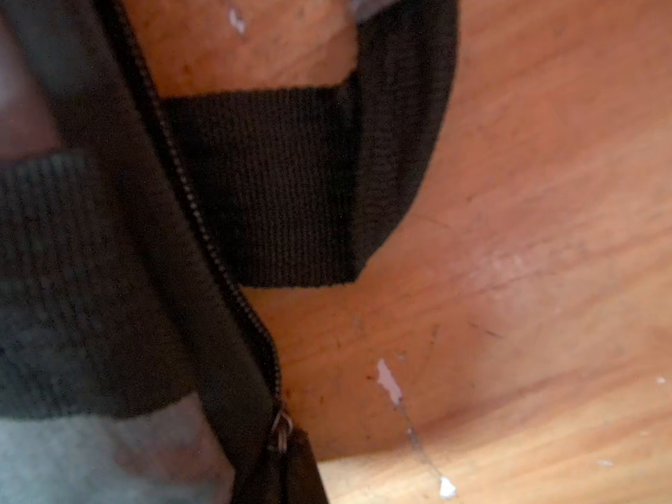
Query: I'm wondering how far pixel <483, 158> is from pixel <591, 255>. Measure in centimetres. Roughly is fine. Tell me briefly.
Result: Estimated: 3 centimeters.
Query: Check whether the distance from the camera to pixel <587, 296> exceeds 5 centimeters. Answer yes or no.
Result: Yes
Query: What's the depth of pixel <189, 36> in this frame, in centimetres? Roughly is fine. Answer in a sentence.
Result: The depth is 6 centimeters.
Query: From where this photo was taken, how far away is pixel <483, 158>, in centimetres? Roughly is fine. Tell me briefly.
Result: 7 centimeters or so.
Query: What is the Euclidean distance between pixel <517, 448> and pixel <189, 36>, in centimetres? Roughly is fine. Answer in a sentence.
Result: I'd say 11 centimeters.
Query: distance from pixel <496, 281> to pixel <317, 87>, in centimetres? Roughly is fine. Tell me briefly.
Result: ~5 centimeters
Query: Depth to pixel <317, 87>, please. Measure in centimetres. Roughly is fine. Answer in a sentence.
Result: Its depth is about 7 centimeters.
